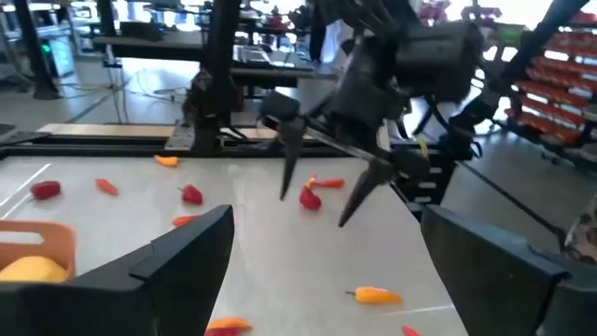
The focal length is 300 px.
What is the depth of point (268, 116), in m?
0.313
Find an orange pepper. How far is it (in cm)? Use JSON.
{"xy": [369, 295], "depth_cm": 34.6}
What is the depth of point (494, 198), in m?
2.370
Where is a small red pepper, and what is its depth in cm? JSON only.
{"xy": [310, 200], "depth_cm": 49.5}
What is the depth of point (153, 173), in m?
0.559
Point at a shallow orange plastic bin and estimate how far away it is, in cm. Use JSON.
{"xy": [54, 248], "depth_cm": 31.0}
